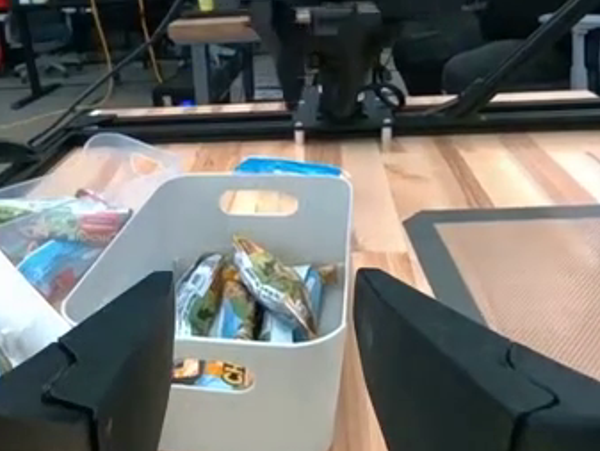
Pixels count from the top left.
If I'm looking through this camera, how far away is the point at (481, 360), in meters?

0.074

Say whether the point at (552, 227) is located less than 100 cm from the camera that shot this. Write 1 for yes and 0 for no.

1

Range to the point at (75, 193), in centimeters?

59.7

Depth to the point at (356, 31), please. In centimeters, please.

39.3

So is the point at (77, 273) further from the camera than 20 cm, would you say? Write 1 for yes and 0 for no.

1

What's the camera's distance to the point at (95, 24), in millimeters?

3818

